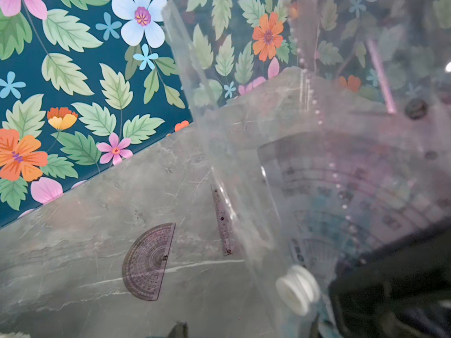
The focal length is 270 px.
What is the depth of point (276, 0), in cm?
9.0
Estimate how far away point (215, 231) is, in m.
0.36
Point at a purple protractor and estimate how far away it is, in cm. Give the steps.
Location: (145, 258)
Edge pixels: (136, 296), (153, 227)
Size in the image = √((153 − 136)² + (296 − 227)²) = 71 px
True size ≈ 8.7 cm
Depth = focal length × true size ÷ size in the image = 270 × 8.7 ÷ 71 = 33.1 cm
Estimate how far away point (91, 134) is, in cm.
45.3
